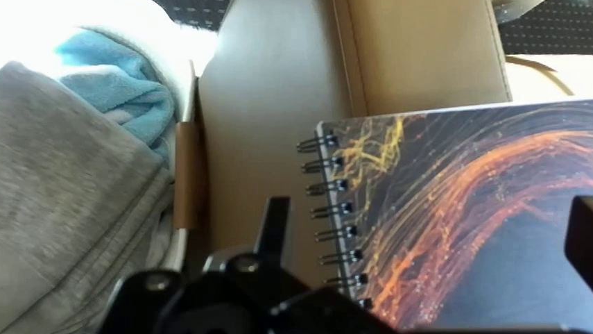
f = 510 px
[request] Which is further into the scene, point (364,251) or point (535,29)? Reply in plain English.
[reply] Probably point (535,29).
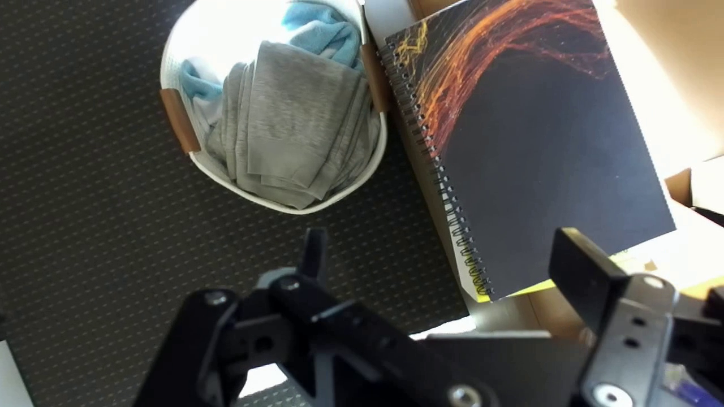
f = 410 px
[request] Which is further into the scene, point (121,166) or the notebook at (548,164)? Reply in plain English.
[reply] Probably point (121,166).
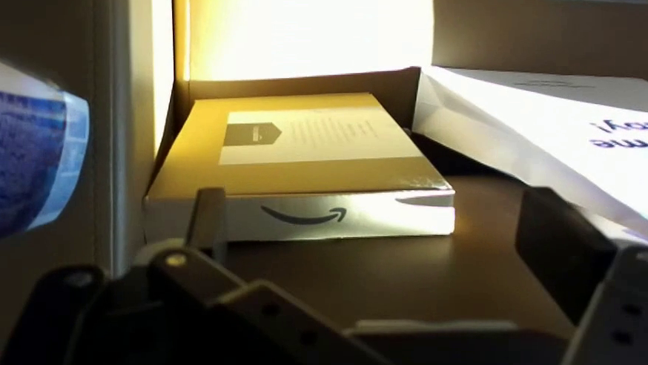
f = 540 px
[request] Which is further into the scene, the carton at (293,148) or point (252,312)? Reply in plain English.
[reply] Probably the carton at (293,148).
